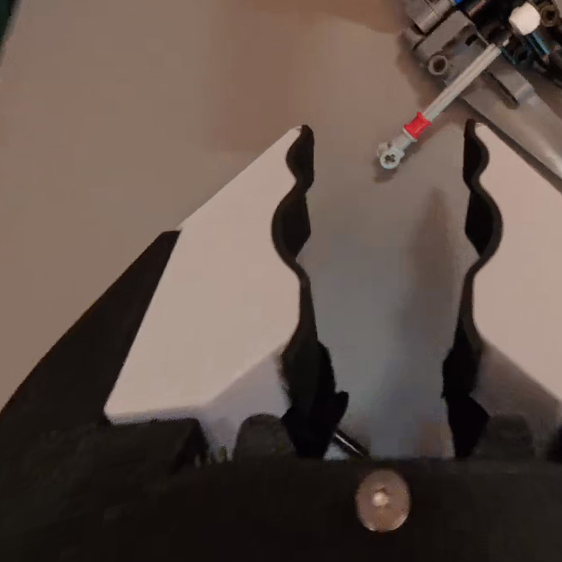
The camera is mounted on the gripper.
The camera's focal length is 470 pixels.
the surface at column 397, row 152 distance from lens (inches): 7
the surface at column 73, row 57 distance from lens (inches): 9
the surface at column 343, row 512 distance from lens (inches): 2
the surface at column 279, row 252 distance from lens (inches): 4
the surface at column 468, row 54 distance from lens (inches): 6
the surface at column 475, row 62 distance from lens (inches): 6
